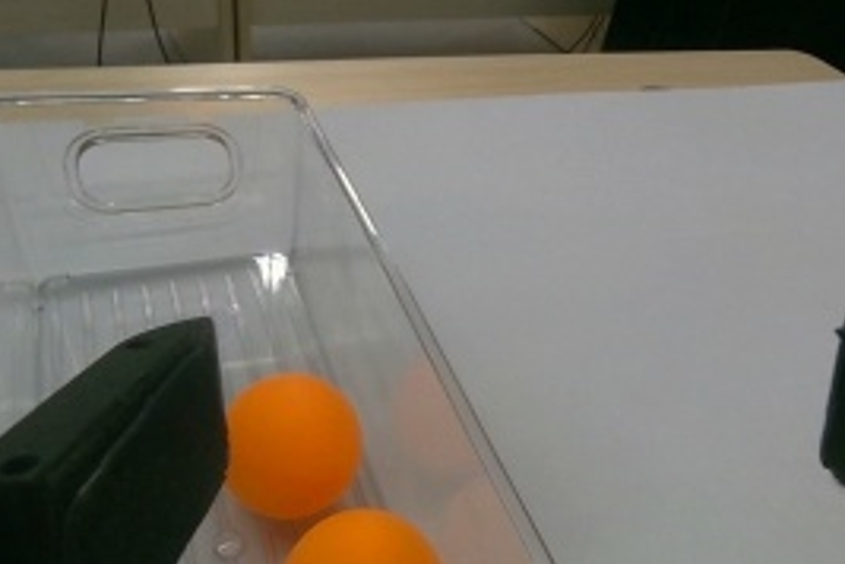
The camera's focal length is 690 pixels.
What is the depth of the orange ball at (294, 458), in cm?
18.3
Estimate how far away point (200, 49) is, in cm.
142.2
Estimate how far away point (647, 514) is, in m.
0.228
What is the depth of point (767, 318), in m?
0.319
